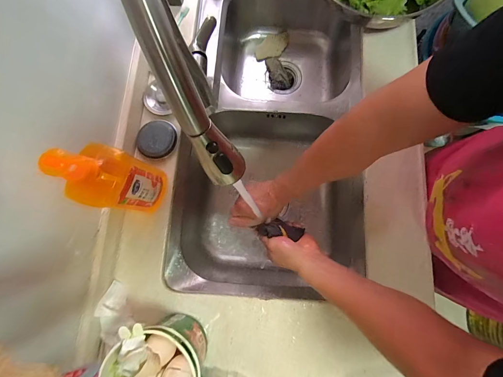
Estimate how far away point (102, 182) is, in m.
0.388
